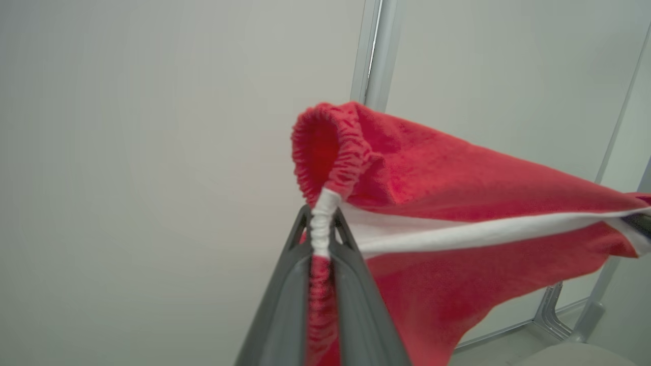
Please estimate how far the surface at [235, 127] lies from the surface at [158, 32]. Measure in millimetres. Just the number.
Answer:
167
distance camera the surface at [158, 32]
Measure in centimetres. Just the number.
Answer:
34.7
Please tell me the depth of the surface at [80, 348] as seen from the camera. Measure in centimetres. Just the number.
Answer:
43.4
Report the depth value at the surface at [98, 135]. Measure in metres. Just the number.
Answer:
0.359
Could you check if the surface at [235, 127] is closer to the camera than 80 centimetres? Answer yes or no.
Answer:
yes
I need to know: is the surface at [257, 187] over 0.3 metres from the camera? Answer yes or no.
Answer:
yes
